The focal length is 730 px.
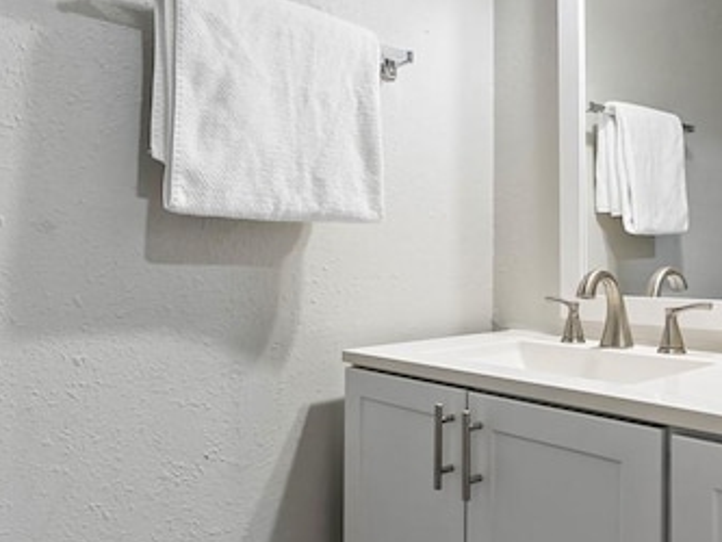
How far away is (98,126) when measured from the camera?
1.10 metres

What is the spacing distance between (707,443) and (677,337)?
0.51 metres

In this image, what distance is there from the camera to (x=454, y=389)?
3.49 ft

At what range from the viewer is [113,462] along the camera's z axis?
1119 mm

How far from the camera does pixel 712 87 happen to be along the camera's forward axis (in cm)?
128

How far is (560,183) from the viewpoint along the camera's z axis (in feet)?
4.88

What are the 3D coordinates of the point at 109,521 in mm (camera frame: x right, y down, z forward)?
(-370, 371, 1119)

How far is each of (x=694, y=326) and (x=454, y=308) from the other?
1.59ft

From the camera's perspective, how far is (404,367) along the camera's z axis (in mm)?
1155

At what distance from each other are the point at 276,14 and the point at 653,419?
2.69 feet

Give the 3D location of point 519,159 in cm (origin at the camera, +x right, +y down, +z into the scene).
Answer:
(35, -24, 158)

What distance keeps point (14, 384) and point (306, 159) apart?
53cm

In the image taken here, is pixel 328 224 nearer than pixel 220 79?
No

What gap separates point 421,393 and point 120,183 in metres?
0.55

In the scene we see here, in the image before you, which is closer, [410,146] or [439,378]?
[439,378]

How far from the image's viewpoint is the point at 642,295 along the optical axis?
137cm

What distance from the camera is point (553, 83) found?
1515mm

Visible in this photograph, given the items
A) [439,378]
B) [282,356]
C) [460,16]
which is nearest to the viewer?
[439,378]

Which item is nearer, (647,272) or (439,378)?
(439,378)

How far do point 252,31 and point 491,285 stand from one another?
0.78 m

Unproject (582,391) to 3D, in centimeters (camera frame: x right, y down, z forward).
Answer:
(28, 15, 89)

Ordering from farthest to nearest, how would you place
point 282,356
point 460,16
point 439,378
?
point 460,16
point 282,356
point 439,378

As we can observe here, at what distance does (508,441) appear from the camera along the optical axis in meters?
0.99
